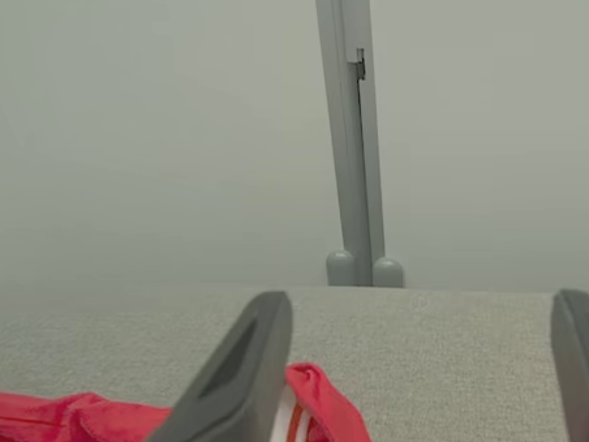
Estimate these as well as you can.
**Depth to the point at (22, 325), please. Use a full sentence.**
Judging by eye, the point at (22, 325) is 20.9 inches from the camera.

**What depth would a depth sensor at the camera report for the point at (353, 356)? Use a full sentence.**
Along the camera's viewing axis, the point at (353, 356) is 16.7 inches out.

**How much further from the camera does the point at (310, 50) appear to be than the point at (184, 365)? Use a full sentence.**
How much farther the point at (310, 50) is than the point at (184, 365) from the camera: 12.7 inches.

